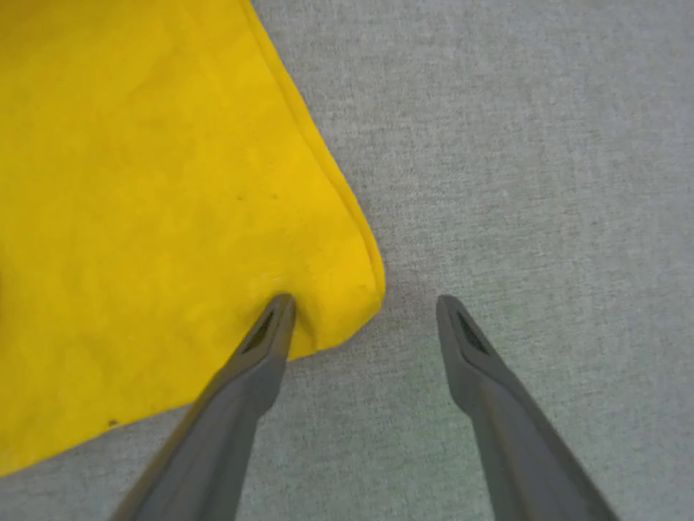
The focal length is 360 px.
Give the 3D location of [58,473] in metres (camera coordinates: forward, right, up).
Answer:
(0.095, -0.076, -0.056)

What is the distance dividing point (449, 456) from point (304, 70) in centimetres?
12.5

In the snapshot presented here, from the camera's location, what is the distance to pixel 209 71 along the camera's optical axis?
100 mm

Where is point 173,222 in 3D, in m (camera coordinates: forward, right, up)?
(0.097, -0.046, 0.010)

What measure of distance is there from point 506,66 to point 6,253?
157 mm

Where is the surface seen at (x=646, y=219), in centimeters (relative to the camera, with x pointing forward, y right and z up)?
(11.9, 10.7, 1.5)

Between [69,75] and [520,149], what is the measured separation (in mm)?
133

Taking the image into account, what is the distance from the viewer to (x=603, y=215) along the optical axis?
0.116 metres

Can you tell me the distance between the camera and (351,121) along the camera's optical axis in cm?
10.7

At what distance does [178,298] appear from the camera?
0.096m

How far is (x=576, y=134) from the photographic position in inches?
4.64

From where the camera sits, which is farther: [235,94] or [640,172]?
[640,172]

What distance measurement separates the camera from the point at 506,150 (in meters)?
0.113

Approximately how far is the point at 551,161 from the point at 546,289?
4.3cm

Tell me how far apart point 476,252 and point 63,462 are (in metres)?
0.129

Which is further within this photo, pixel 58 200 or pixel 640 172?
pixel 640 172

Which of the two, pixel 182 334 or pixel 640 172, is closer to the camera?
pixel 182 334

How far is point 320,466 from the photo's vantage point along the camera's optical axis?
102 mm

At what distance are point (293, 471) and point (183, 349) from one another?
4.6cm

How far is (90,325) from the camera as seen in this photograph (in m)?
0.094

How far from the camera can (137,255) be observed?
96 millimetres
